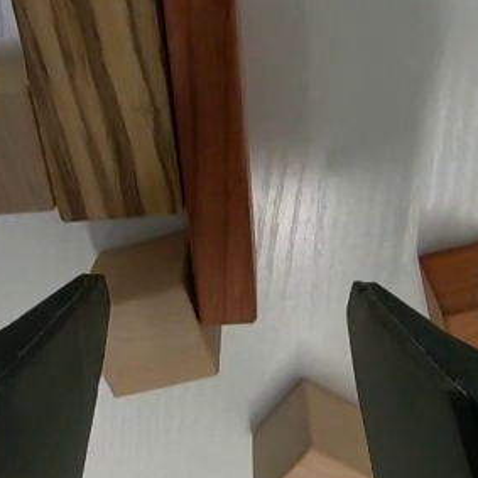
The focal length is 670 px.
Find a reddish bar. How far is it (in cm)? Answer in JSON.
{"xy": [205, 132], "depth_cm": 14.6}
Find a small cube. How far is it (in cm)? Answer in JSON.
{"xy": [309, 461], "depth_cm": 18.8}
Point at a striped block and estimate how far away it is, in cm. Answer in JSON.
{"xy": [95, 81], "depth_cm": 13.9}
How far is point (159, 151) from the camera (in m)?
0.146
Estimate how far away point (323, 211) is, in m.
0.184
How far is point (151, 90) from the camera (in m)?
0.140
